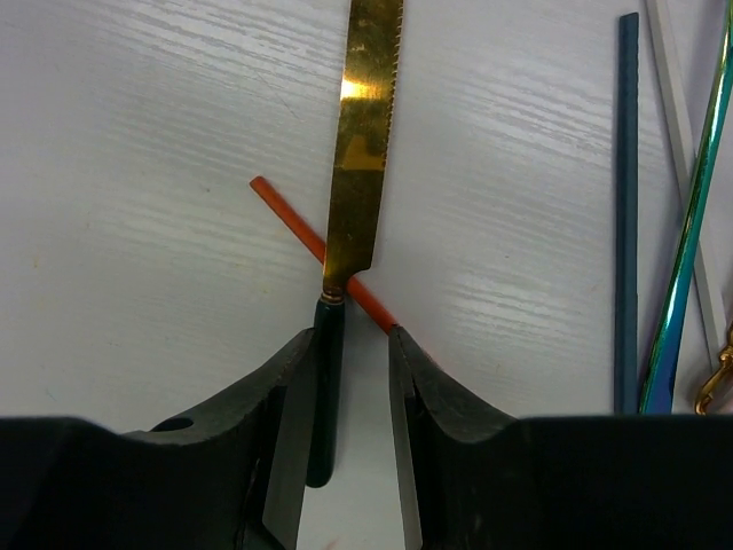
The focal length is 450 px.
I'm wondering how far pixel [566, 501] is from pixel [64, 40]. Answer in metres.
~0.173 metres

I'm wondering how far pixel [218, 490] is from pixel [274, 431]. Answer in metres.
~0.026 metres

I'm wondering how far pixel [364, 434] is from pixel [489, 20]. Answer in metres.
~0.153 metres

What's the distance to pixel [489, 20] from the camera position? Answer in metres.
Depth: 0.132 metres.

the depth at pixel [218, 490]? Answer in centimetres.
About 5.6 centimetres.

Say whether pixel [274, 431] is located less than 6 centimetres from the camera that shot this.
No.

